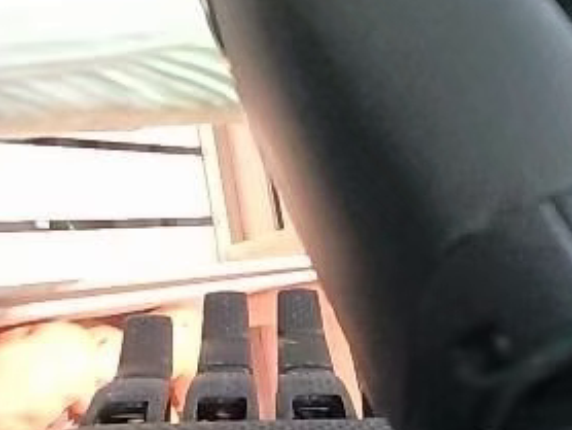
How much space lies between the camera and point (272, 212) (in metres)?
0.580

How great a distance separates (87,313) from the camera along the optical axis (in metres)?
0.374

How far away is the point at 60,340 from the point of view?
1.223 feet

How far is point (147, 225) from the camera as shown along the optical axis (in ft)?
1.793

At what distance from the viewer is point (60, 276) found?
482mm

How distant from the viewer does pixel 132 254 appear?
0.529 m

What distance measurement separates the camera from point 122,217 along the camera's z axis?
20.96 inches

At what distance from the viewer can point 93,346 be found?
386 millimetres
